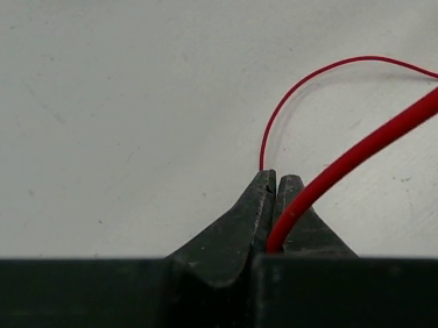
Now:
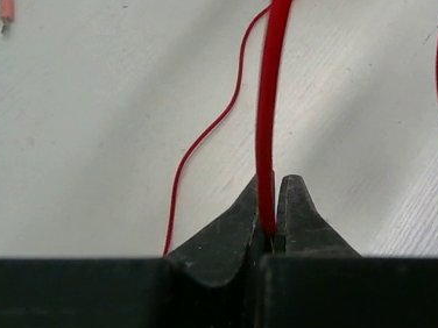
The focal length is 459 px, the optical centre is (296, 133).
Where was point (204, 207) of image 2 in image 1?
[328, 142]
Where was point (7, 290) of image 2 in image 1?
on the gripper
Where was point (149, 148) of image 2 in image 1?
[286, 78]
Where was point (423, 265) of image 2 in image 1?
on the gripper
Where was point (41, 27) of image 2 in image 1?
out of view
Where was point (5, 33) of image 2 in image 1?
out of view
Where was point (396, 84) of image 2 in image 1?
out of view
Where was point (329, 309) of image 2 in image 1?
on the gripper
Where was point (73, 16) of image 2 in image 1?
out of view
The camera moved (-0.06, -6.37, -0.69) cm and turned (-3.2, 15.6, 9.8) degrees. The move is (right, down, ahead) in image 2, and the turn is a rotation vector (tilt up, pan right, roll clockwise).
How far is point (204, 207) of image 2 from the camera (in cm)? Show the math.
Match in image 1: (328, 142)
Lens distortion: small
With the camera's turn undone = (328, 142) rotated by (3.2, -15.6, -9.8) degrees = (201, 121)
Disparity in y = 121 - 207 = -86 px
Pixels from centre = 121 - 133 = -12 px
Depth = (focal length * move down - pixels from centre * move ahead) / disparity = (459 * (-6.37) - (-12) * (-0.69)) / (-86) = (-2923.83 - 8.28) / (-86) = -2932.11 / (-86) = 34.1 cm
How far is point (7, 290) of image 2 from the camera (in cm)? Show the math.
Match in image 1: it moves with the camera, so can't triangulate
Depth ~ 3.3 cm
